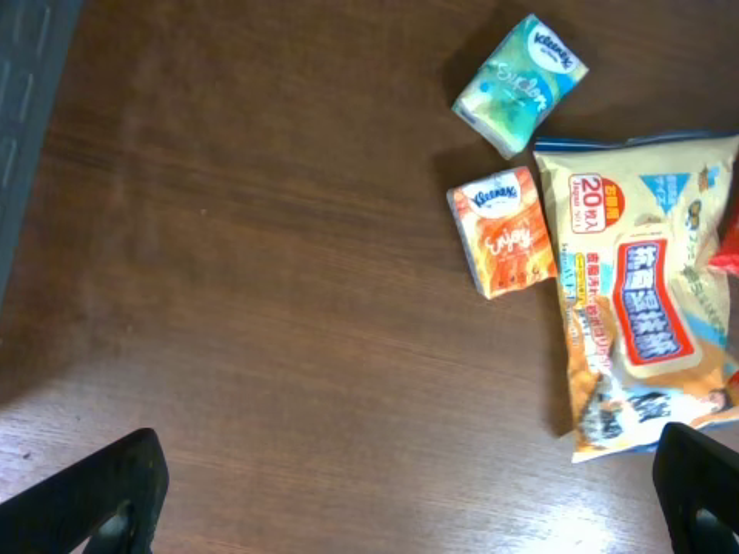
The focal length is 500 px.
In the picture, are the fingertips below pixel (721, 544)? no
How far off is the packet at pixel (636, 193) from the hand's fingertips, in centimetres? 28
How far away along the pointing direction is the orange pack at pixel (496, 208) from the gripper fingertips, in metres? 0.23
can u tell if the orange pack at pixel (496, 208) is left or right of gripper right
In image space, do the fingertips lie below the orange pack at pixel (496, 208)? yes
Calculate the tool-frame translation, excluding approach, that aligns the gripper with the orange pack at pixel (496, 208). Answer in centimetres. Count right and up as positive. 5, -3
